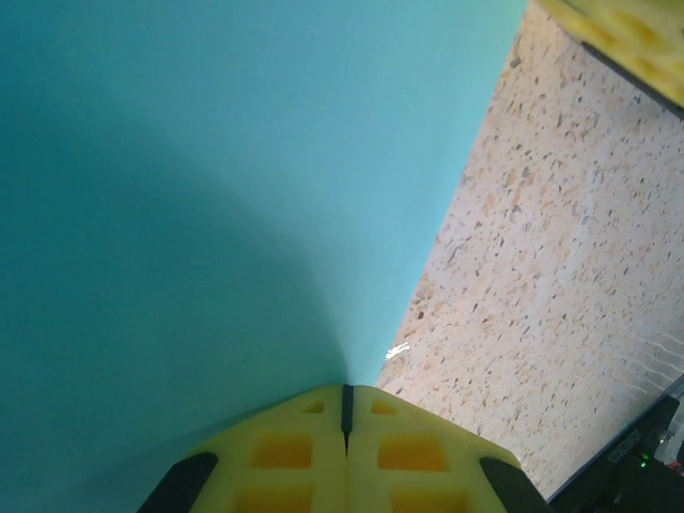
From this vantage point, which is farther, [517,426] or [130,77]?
[517,426]

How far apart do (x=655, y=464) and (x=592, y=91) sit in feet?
1.02

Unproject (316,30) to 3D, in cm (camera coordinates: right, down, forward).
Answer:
(-0.4, -3.4, 6.3)

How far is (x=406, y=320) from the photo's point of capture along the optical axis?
0.321ft

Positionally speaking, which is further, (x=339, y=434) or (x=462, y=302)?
(x=462, y=302)

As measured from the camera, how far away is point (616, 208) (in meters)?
0.15

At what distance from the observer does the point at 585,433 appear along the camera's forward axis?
240mm

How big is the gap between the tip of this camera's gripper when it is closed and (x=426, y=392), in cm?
3.2

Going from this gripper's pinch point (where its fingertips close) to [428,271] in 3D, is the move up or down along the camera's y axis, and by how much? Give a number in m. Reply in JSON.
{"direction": "up", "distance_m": 0.031}

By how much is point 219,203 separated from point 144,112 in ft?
0.05

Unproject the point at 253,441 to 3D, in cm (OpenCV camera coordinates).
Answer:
(-1.4, 3.0, 6.8)

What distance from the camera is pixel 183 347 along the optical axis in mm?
68

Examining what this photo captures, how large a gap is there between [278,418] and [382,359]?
3.2cm

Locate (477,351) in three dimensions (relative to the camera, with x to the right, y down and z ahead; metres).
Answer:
(0.040, 0.028, 0.124)

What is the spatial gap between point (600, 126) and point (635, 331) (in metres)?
0.15

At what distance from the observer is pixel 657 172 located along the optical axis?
15.5 centimetres

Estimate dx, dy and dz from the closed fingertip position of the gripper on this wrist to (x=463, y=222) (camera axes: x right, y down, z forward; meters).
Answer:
(0.027, -0.042, 0.004)

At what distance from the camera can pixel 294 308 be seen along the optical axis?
7.9 cm

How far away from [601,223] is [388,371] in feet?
0.32

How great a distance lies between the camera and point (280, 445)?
7.1 cm

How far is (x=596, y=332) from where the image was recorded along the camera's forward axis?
0.18 meters

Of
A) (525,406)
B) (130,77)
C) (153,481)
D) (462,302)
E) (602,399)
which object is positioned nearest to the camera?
(130,77)

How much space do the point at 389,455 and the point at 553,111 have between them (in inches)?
3.44

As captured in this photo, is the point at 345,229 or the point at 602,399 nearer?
the point at 345,229

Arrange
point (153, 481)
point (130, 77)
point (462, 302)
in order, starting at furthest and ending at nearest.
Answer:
point (462, 302)
point (153, 481)
point (130, 77)

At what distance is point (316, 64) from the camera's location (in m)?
0.07

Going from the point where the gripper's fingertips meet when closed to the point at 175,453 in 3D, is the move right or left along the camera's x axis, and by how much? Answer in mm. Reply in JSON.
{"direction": "left", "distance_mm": 32}
